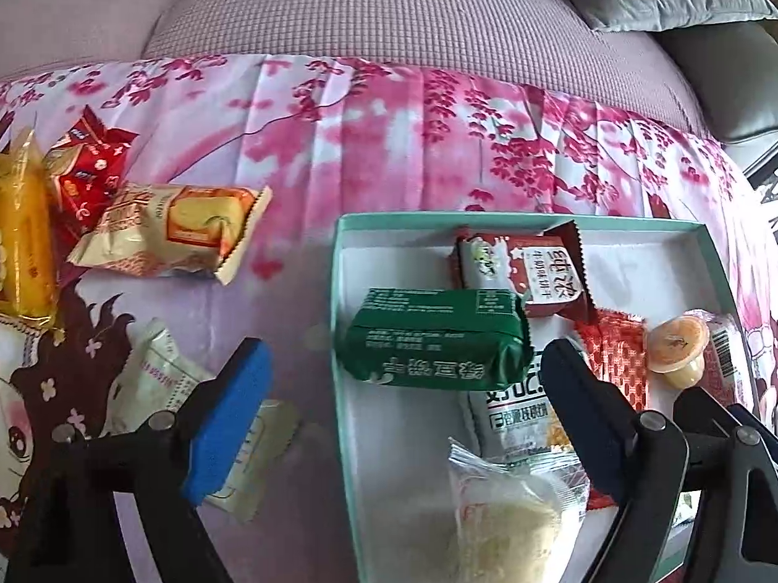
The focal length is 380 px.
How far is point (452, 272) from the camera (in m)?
0.207
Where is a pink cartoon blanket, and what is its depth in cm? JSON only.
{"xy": [342, 135], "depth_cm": 24.0}
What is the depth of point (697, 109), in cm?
42.0
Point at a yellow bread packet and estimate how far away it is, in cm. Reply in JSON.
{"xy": [152, 230], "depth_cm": 15.2}
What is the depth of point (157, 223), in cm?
15.1
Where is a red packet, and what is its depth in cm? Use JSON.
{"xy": [84, 166], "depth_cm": 14.7}
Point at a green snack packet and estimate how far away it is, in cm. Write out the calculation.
Position in the image: (417, 339)
Endpoints: (344, 338), (528, 340)
Span in the image = √((528 - 344)² + (340 - 338)²) = 184 px
Actual span ≈ 7.3 cm
Distance = focal length × actual span / span in the image = 380 × 7.3 / 184 = 15.1 cm
